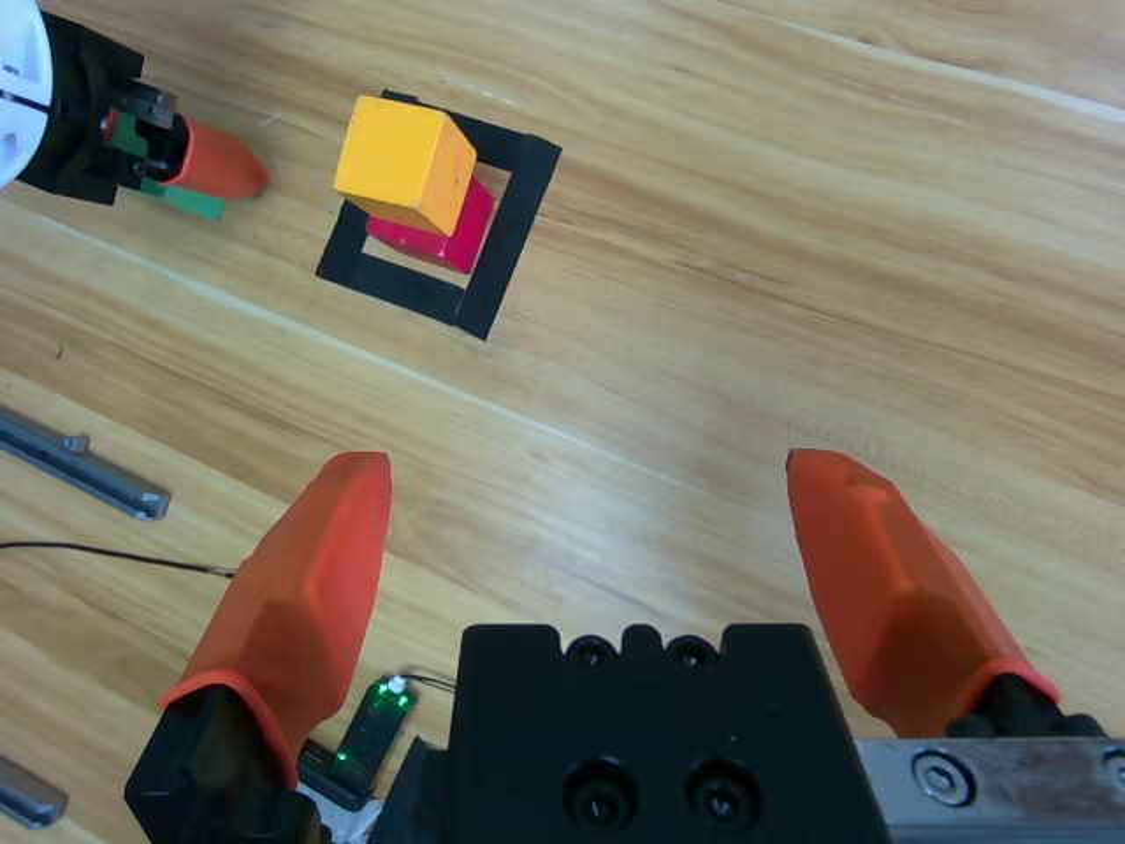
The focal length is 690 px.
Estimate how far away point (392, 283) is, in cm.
35.6
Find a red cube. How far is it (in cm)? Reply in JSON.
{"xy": [431, 238], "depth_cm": 31.0}
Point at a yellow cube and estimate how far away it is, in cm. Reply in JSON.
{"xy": [408, 159], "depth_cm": 26.5}
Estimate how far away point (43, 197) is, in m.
0.398
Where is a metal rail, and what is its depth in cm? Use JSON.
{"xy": [88, 465], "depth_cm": 37.6}
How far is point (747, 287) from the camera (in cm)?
32.2
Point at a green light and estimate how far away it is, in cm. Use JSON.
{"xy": [361, 728], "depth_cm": 34.9}
